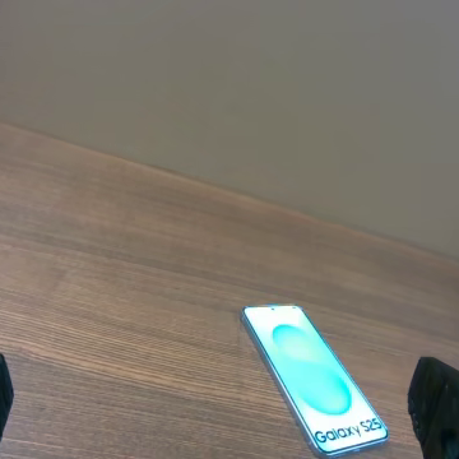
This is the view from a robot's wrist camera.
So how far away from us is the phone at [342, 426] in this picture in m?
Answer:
Roughly 0.310 m.
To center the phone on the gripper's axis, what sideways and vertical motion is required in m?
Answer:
Right by 0.095 m; down by 0.197 m.
